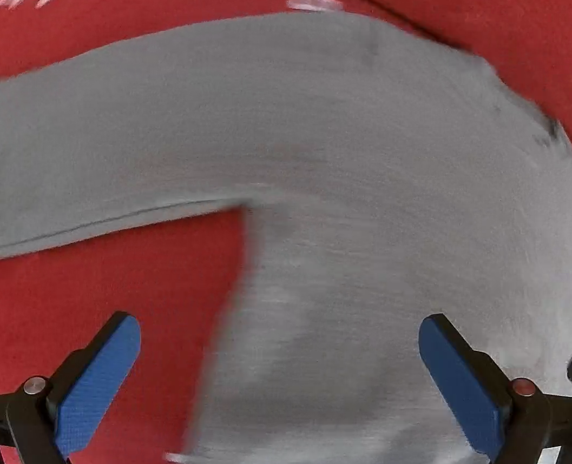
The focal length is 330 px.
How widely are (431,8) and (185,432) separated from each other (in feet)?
1.19

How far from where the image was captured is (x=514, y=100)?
0.825 feet

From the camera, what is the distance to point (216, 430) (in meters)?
0.15

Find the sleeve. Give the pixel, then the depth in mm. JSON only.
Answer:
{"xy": [3, 185], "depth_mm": 155}

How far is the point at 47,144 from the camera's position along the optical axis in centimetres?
16.4

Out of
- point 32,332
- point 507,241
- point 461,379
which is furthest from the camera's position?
point 507,241

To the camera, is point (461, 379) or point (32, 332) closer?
point (461, 379)

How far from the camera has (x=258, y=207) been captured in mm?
178

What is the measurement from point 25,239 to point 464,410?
0.725ft

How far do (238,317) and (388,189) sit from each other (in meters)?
0.12

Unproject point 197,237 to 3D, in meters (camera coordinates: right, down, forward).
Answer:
(-0.046, 0.003, 0.171)

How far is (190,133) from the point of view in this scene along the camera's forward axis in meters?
0.18

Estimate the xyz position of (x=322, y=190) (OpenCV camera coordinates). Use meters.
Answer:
(0.021, -0.024, 0.188)

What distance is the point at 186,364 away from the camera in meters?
0.16

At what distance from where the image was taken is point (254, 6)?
0.21 metres

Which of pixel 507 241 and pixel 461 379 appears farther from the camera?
pixel 507 241

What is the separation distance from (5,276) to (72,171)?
0.259ft

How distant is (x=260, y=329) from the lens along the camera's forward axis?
6.54 inches
